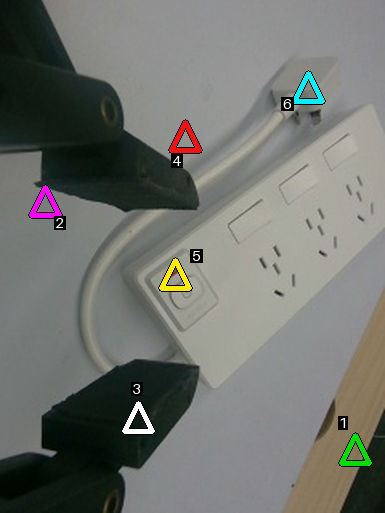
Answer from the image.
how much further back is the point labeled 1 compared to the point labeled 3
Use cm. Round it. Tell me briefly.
My estimate is 24 cm.
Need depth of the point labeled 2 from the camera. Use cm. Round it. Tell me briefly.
The depth is 18 cm.
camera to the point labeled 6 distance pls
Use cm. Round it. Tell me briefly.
Close to 21 cm.
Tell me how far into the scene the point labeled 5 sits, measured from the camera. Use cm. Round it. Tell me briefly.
That's 19 cm.
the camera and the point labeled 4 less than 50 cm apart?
Yes.
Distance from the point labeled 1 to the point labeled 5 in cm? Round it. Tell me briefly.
approx 27 cm
